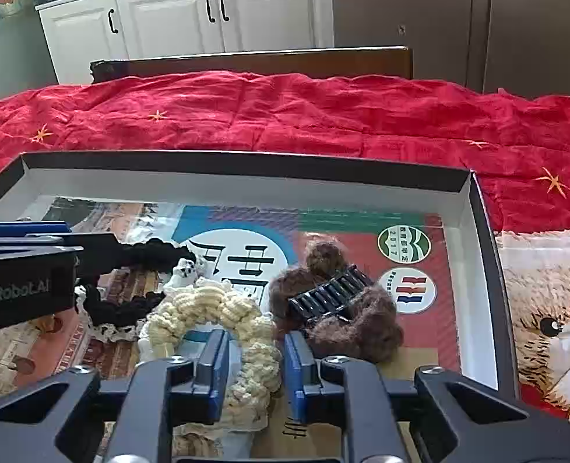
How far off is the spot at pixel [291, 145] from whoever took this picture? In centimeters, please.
Roughly 32.9 cm
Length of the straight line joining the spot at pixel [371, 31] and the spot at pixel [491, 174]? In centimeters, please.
Roughly 98.6 cm
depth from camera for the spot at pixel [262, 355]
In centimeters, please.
Roughly 16.6 cm
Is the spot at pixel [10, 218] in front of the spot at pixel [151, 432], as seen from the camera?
No
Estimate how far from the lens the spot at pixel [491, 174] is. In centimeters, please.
Roughly 28.5 cm
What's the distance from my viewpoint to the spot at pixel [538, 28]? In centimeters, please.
Roughly 96.9 cm
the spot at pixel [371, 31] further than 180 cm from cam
No
